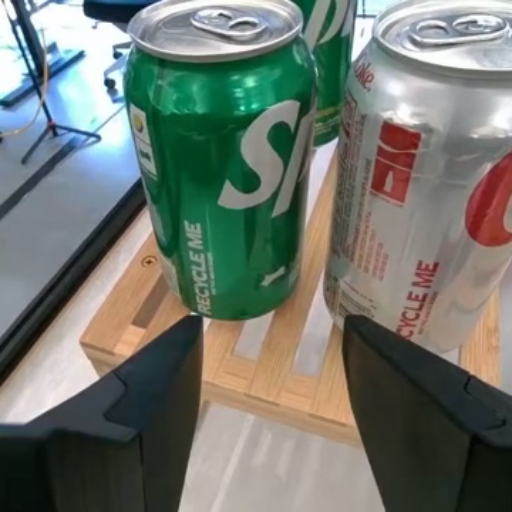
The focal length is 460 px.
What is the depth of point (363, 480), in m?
0.325
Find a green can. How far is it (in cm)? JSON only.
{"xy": [219, 87], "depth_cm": 13.1}
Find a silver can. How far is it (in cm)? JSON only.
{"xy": [468, 93], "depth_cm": 11.2}
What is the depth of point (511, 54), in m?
0.110
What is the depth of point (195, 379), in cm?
9.5
